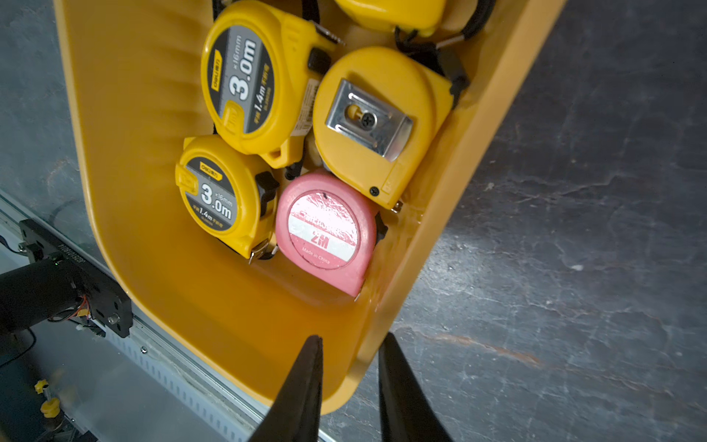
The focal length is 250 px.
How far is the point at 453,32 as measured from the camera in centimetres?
10.2

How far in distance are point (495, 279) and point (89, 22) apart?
21.8 cm

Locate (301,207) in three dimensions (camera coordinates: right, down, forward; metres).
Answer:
(-0.026, -0.004, 0.134)

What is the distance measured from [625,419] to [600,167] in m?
0.13

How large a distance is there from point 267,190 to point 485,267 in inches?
4.90

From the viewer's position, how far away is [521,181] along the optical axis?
4.55 inches

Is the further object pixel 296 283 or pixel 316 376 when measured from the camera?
pixel 296 283

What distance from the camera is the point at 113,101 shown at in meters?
0.12

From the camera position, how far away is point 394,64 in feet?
0.31

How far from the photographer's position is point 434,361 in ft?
0.53

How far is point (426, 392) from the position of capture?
0.562 feet

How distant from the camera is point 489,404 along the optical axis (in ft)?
0.51

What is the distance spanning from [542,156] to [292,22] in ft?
0.39

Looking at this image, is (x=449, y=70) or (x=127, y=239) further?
(x=127, y=239)

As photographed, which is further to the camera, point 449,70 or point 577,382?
point 577,382

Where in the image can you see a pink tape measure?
[325,229]

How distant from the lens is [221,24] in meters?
0.11

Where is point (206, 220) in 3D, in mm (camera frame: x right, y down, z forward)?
(-86, 3, 150)
